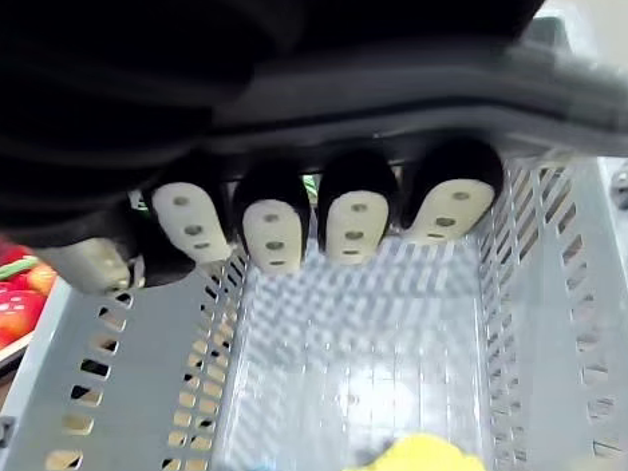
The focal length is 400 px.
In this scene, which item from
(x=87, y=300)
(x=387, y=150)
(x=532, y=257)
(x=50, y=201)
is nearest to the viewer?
(x=50, y=201)

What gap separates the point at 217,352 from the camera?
0.303 metres

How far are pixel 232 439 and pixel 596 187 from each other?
29.0 centimetres

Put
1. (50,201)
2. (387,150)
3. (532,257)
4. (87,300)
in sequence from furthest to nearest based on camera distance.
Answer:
(532,257) > (87,300) > (387,150) > (50,201)

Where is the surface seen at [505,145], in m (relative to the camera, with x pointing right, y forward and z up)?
(0.034, 0.079, 0.016)

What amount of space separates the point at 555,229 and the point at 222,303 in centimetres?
22.4

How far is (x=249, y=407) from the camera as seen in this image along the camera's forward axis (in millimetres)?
302

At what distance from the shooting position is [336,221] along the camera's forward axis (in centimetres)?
8.6

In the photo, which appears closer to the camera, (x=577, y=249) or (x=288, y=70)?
(x=288, y=70)

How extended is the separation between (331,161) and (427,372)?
28.5 centimetres

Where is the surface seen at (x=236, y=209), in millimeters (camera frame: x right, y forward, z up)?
(-16, 85, 6)

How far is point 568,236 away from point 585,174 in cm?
3.2

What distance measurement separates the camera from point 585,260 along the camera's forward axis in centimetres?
17.8

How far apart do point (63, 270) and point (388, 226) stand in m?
0.075

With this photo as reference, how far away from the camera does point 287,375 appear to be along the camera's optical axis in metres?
0.323

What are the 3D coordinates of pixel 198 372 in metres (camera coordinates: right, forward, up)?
(-0.083, 0.279, -0.099)

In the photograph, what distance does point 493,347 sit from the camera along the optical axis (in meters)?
0.301

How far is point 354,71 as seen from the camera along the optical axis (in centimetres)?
6.6

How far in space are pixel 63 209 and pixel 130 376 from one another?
0.585 ft

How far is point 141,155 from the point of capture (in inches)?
2.38

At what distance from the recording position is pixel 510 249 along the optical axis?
0.283 metres

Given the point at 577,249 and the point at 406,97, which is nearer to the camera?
the point at 406,97

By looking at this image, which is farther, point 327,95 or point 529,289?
point 529,289
